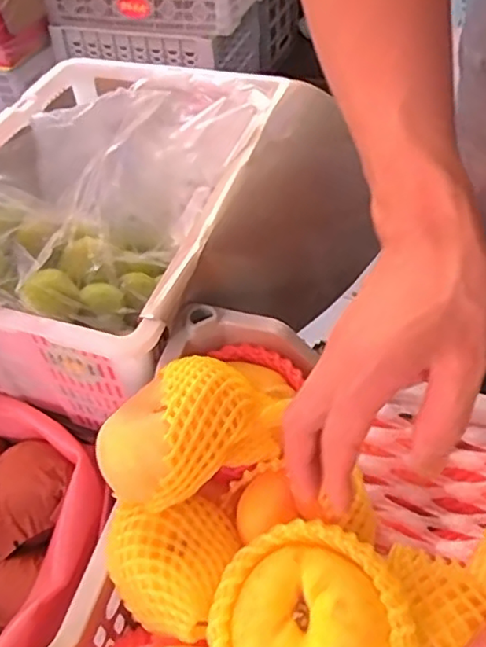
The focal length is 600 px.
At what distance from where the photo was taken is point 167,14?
4.259ft

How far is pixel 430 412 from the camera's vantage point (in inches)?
11.80

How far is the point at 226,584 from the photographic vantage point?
0.332 meters

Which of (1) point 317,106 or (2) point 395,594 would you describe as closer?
(2) point 395,594

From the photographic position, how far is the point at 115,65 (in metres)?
0.696

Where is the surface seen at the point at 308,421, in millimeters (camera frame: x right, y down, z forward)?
(35, 52, 325)

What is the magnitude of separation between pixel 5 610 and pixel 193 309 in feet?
0.944

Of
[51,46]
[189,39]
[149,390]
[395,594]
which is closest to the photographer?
[395,594]

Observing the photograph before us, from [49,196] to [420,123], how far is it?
410 millimetres

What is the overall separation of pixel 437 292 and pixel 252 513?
0.185m

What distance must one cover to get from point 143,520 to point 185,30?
47.59 inches

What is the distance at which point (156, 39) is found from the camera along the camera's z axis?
133.7cm

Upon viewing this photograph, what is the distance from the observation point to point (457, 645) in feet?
1.076

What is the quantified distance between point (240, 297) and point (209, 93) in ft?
0.875

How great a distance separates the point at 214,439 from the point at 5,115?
0.476m

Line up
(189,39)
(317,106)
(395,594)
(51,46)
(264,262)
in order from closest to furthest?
(395,594) < (264,262) < (317,106) < (189,39) < (51,46)

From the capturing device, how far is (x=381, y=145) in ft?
1.051

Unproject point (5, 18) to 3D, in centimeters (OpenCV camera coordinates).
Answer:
(-53.4, -68.8, 131.8)

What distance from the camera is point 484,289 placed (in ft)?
0.965

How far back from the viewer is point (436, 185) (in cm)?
30.5

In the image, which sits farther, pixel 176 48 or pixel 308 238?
pixel 176 48

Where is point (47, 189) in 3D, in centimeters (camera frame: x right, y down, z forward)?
(-19.9, -13.7, 60.1)
